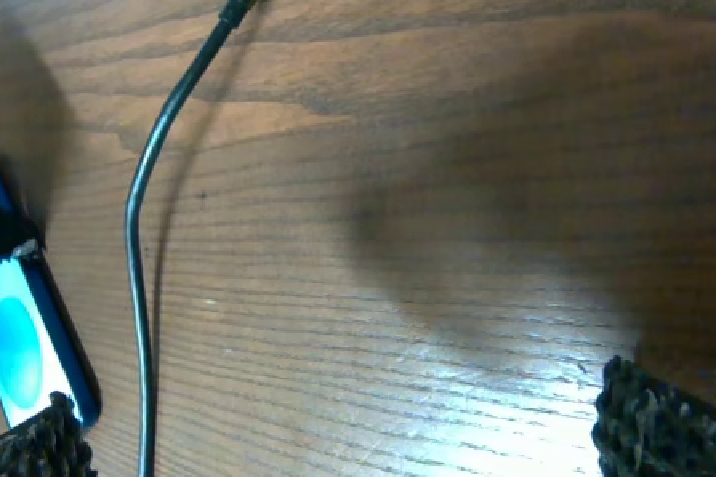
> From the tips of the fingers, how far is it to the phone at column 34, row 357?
Approximately 19.5 cm.
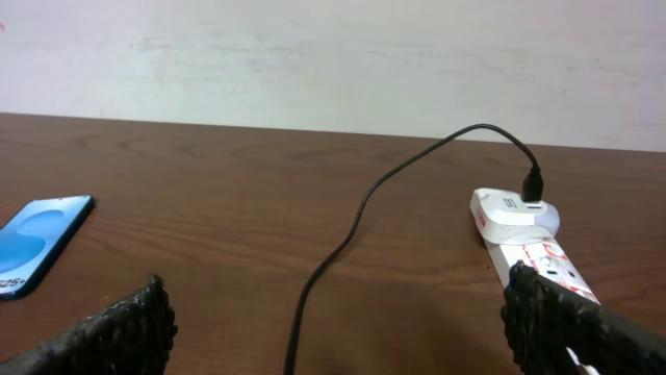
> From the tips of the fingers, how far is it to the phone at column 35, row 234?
Approximately 41.4 cm.
